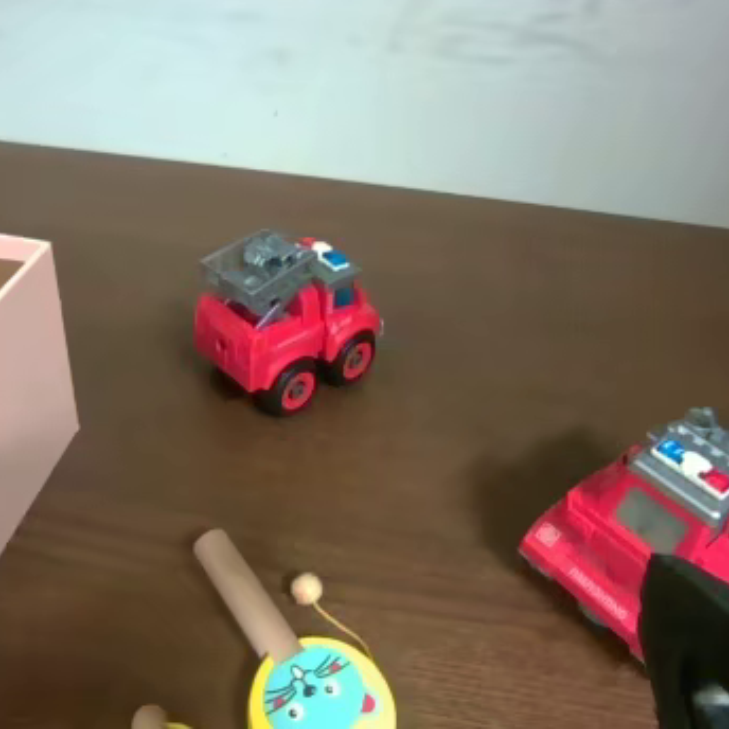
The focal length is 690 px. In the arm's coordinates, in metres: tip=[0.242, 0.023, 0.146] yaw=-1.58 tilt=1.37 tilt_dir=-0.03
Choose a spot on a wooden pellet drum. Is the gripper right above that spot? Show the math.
Wooden pellet drum: at (289, 655)
Spot straight below the gripper: below the image
Offset right in the image ~ 0.016 m
Offset up in the image ~ 0.075 m
Image right, in the arm's axes = (cos(yaw), sin(yaw)) = (cos(-1.58), sin(-1.58)) = (-0.009, -1.000)
Image up, in the arm's axes = (-sin(yaw), cos(yaw)) = (1.000, -0.009)
Move = offset right * image right + offset up * image up = 0.016 * (-0.009, -1.000) + 0.075 * (1.000, -0.009) = (0.075, -0.017) m
Target = tip + move = (0.242, 0.023) + (0.075, -0.017) = (0.317, 0.006) m
Distance to move = sqrt(0.075**2 + (-0.017)**2) = 0.077 m
Lined up (within 0.02 m)? 0.077 >= 0.02, so no
